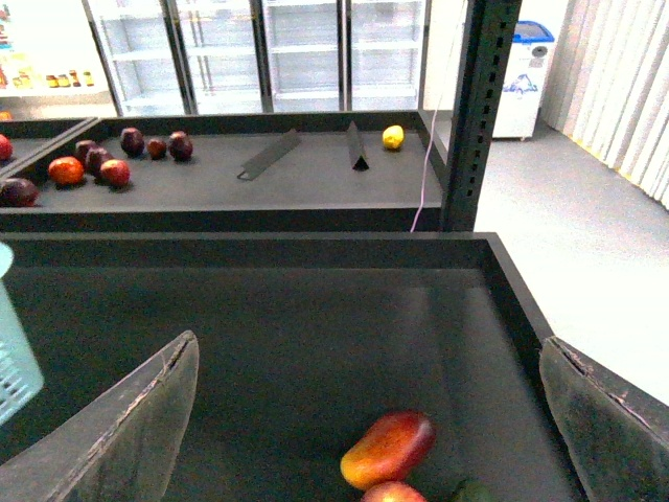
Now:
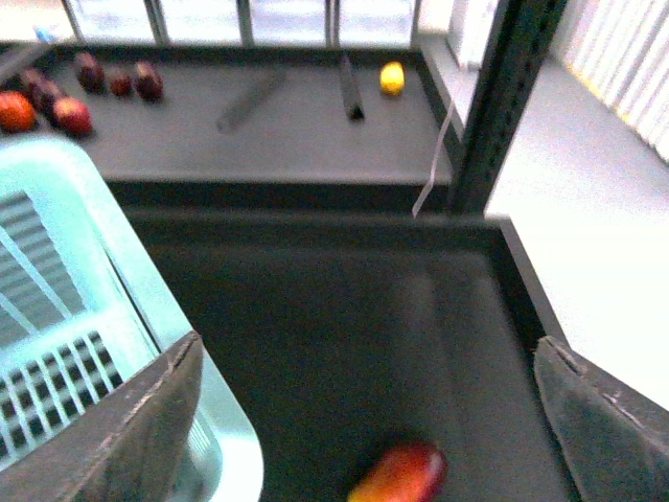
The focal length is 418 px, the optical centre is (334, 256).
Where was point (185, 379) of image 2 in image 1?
on the gripper
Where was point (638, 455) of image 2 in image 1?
on the gripper
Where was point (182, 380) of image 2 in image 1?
on the gripper
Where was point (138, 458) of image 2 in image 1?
on the gripper
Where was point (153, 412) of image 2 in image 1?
on the gripper
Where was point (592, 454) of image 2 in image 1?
on the gripper
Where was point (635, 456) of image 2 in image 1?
on the gripper
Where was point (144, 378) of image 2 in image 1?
on the gripper
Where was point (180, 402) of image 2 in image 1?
on the gripper
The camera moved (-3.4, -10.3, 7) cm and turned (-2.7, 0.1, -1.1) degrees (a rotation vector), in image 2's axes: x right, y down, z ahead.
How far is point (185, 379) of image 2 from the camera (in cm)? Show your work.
Match in image 1: it moves with the camera, so can't triangulate
Estimated depth ≈ 8.7 cm
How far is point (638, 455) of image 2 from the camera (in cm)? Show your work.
Match in image 1: it moves with the camera, so can't triangulate
Estimated depth ≈ 7.0 cm
